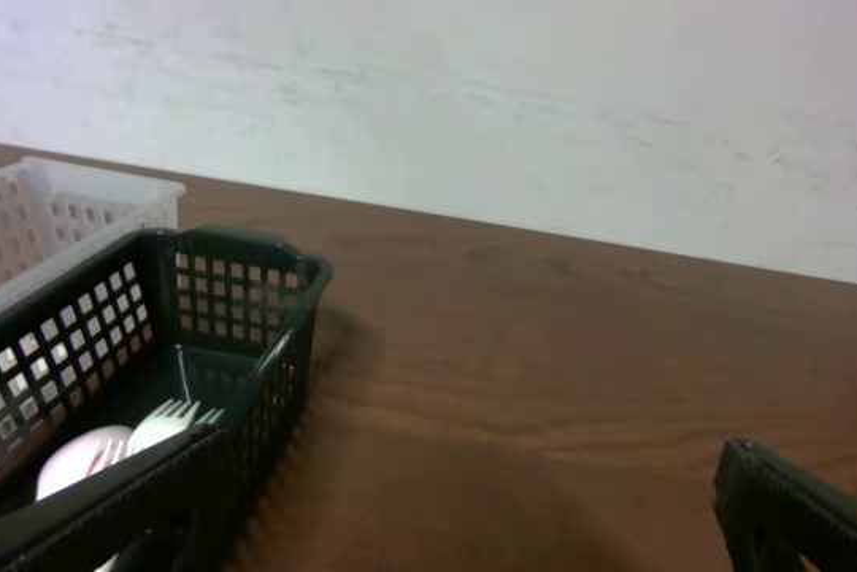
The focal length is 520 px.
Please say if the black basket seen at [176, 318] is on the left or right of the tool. Left
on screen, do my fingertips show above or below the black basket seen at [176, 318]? Below
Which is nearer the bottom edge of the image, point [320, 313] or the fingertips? The fingertips
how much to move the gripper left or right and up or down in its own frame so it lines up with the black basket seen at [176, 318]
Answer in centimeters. Left by 19.6 centimeters / down by 9.1 centimeters
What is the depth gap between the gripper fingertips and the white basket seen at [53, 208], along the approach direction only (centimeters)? 28.5 centimeters
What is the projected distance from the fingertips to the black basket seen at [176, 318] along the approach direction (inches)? 8.9 inches
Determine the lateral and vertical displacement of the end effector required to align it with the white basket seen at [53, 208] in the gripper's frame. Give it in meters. Left by 0.305 meters / down by 0.033 meters
